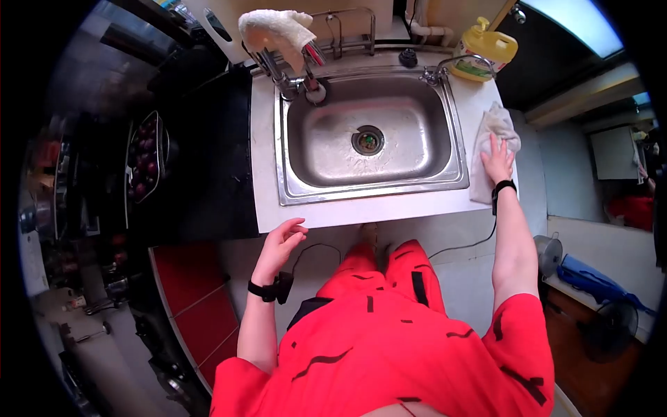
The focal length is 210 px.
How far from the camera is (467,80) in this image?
19.00 inches

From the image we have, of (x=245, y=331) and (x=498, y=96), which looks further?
(x=498, y=96)

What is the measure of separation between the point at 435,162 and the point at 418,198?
184 millimetres

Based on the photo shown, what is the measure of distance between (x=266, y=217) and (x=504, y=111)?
79.6 cm

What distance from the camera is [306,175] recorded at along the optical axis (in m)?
0.64

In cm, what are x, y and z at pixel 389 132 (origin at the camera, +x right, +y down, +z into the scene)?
(14.8, -28.8, 67.3)

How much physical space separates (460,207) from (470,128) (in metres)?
0.23

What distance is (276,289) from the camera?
40.8 centimetres

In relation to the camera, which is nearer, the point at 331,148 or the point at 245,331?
the point at 245,331

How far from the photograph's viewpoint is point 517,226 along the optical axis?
0.31 metres

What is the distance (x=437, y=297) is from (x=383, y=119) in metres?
0.59

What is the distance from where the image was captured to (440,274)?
128.9 cm

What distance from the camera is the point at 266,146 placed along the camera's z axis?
1.810 ft

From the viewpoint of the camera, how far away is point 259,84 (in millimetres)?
536

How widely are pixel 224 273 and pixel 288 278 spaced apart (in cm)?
129.3

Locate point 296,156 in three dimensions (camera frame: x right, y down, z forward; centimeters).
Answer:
(-14.7, -18.7, 61.7)

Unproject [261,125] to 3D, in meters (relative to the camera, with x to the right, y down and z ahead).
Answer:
(-0.245, -0.271, 0.549)

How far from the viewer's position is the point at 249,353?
0.32 meters

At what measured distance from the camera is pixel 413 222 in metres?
1.26

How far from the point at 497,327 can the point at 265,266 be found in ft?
1.34
